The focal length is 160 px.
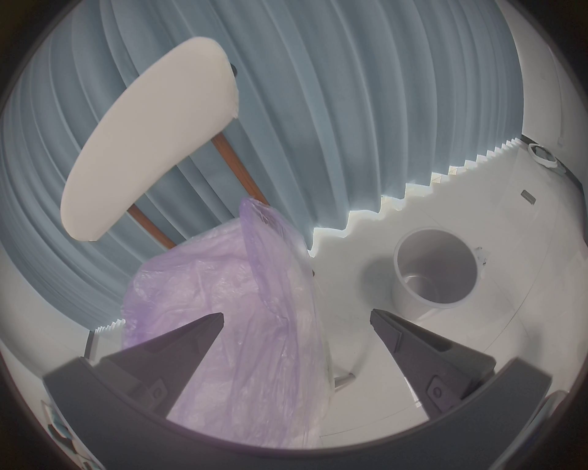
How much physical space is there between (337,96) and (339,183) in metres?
0.33

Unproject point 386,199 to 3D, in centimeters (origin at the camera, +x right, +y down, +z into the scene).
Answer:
(51.1, -20.4, 78.8)

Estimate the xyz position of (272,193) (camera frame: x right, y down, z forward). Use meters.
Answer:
(-0.072, -0.147, 0.538)

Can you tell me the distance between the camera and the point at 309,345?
0.443 feet

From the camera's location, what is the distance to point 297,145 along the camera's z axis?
50.8 cm

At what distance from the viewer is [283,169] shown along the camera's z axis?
543 millimetres

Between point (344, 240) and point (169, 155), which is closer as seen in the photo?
point (169, 155)

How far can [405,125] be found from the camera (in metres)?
0.46

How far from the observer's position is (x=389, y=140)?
0.54 metres

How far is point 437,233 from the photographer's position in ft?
1.15

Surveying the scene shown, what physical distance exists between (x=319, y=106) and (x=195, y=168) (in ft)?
1.50

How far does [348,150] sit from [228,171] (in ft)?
1.51

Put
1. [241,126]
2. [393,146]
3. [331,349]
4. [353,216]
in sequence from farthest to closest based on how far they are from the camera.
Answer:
[353,216], [393,146], [331,349], [241,126]

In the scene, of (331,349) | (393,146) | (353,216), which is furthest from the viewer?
(353,216)

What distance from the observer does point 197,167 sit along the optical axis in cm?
41.6

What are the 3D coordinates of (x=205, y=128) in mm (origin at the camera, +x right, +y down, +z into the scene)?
(-131, -161, 191)

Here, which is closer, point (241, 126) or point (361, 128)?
point (241, 126)

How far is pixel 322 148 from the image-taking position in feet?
1.58

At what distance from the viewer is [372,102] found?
46.2 cm

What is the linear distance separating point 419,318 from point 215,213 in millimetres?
747

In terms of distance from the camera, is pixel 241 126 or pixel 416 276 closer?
pixel 241 126

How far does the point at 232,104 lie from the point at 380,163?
70.8cm

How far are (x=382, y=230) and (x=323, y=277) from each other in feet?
1.17
